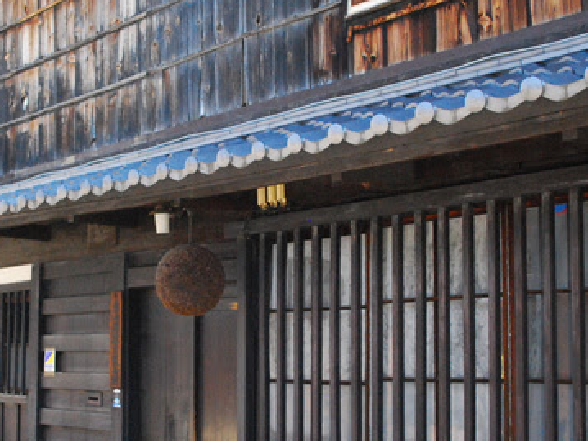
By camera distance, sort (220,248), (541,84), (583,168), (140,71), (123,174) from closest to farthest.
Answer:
(541,84) < (583,168) < (123,174) < (220,248) < (140,71)

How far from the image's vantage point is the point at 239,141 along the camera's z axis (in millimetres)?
6362

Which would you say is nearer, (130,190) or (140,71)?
(130,190)

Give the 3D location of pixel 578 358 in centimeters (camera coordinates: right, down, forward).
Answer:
(173, 85, 557)

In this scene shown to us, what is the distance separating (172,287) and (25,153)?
14.9 feet

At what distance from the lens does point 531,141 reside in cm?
587

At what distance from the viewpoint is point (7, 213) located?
26.3ft

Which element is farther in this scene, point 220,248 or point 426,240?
point 220,248

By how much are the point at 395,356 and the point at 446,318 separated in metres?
0.50

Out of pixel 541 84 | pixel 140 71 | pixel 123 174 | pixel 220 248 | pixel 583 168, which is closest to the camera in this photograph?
pixel 541 84

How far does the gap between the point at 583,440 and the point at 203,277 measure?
327cm

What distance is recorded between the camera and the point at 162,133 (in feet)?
29.6

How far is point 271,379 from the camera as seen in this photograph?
24.4 ft

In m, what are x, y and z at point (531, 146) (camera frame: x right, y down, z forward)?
(1.52, -0.47, 5.91)

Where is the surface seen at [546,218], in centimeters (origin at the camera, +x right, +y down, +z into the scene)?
(159, 0, 582)

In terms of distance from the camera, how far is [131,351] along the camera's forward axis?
905 centimetres

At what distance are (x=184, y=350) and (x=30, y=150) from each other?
385cm

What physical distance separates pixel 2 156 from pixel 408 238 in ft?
21.9

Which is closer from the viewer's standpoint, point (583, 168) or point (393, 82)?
point (583, 168)

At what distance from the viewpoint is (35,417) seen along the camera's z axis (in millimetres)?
10016

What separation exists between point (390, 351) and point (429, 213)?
3.49 ft

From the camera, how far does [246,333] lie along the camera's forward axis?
296 inches

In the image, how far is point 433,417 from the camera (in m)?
6.38
